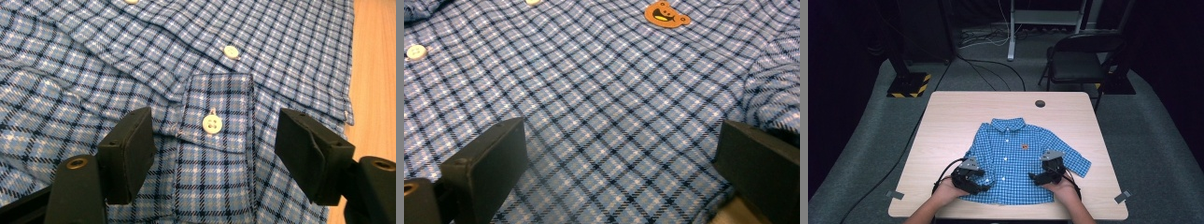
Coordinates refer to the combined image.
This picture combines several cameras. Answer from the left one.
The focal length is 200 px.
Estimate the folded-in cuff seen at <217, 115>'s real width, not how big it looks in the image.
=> 0.033 m
